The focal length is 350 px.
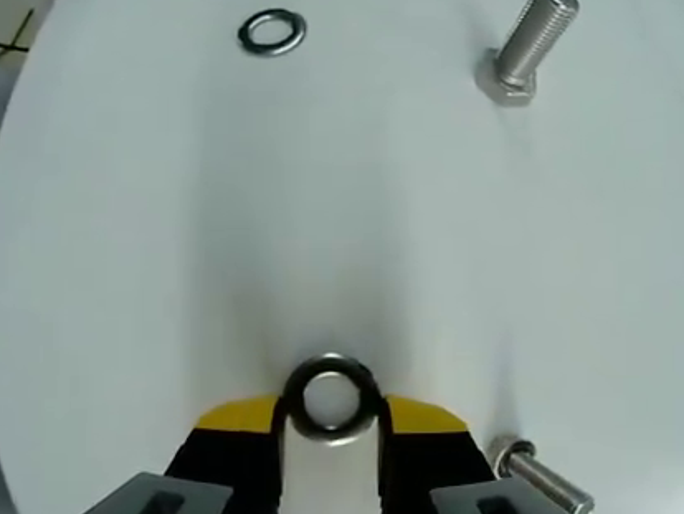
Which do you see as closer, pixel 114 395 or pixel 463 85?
pixel 114 395

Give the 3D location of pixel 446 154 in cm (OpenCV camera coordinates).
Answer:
(4.5, -4.3, 14.0)

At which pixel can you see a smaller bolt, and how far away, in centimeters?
(541, 478), 9.2 centimeters

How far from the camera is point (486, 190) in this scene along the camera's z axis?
138mm

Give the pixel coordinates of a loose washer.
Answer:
(270, 32)

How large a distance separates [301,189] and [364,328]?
0.06 metres

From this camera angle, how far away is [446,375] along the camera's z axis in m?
0.13

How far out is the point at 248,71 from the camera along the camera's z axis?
144 millimetres

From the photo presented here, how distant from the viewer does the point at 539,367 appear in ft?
0.42

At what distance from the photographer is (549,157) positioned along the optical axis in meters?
0.14

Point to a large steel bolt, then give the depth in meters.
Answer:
(529, 42), 0.109 meters

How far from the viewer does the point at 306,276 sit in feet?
0.43

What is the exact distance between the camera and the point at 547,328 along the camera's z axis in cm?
13.0

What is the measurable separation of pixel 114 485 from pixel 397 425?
5.29 inches

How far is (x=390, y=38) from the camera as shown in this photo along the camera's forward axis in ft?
0.49

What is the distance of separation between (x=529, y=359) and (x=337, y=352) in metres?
0.08

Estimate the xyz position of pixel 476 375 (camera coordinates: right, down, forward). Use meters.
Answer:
(0.054, 0.047, 0.126)

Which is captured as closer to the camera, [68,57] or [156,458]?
[156,458]

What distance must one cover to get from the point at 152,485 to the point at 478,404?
118mm

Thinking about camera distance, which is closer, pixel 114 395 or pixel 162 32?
pixel 114 395
